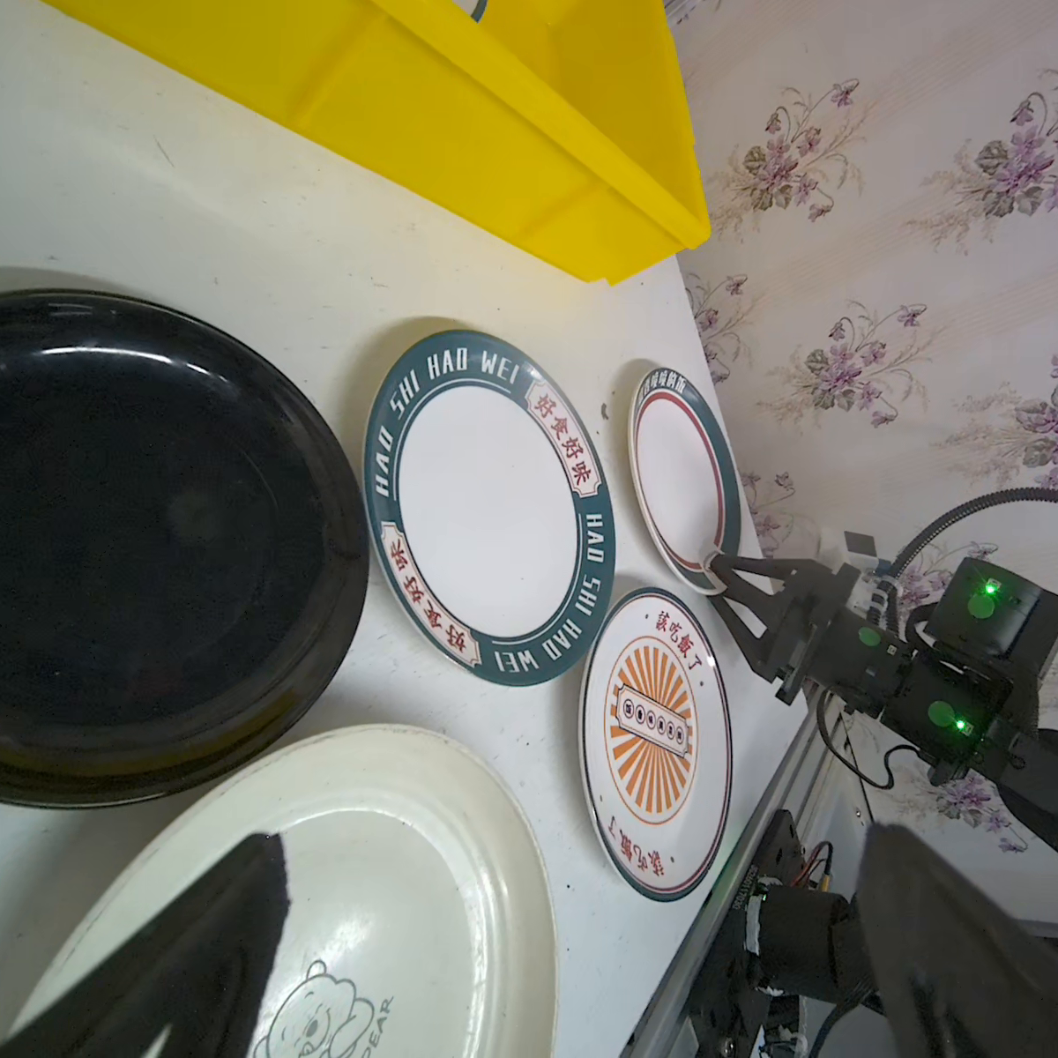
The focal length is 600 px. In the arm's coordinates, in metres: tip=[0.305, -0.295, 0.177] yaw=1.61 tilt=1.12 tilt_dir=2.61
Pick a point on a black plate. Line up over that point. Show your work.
Black plate: at (55, 540)
Where the gripper would land: (217, 831)
Error right in the picture: about -0.057 m
Error up in the picture: about 0.076 m
Picture right, in the arm's axes = (cos(yaw), sin(yaw)) = (cos(1.61), sin(1.61)) = (-0.039, 0.999)
Picture up, in the arm's axes = (-sin(yaw), cos(yaw)) = (-0.999, -0.039)
Move = error right * picture right + error up * picture up = -0.057 * (-0.039, 0.999) + 0.076 * (-0.999, -0.039) = (-0.074, -0.060) m
Target = tip + move = (0.305, -0.295) + (-0.074, -0.060) = (0.231, -0.355) m
Distance to move = sqrt((-0.074)^2 + (-0.060)^2) = 0.095 m
Lined up before moving (within 0.02 m)? 0.095 >= 0.02, so no
